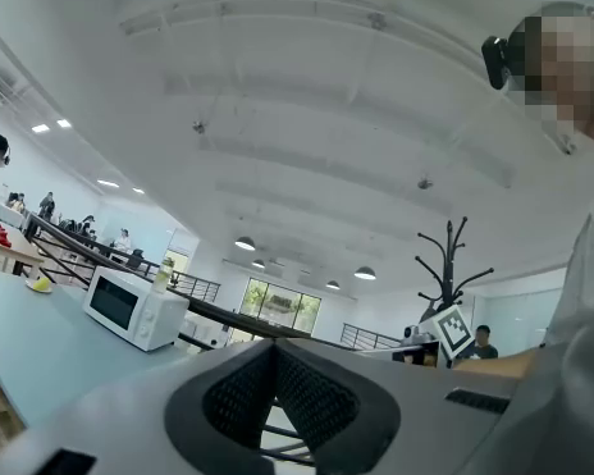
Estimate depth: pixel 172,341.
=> 0.760 meters
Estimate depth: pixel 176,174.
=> 3.200 meters
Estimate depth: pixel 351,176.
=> 3.355 meters
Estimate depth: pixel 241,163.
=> 3.606 meters
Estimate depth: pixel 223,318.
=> 0.911 meters
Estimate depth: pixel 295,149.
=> 3.116 meters
